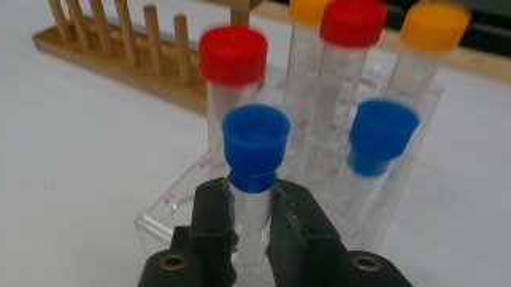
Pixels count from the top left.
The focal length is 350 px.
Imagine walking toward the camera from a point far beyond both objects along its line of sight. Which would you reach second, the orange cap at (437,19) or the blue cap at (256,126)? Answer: The blue cap
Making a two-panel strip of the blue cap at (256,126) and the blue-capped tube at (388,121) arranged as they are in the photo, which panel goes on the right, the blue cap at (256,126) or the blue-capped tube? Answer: The blue-capped tube
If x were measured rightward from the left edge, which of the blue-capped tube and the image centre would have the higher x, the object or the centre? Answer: The object
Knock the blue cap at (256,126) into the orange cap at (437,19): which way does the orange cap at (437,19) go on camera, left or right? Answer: Right
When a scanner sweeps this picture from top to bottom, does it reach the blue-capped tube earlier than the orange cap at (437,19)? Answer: No
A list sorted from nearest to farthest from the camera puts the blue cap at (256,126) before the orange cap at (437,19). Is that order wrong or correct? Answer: Correct
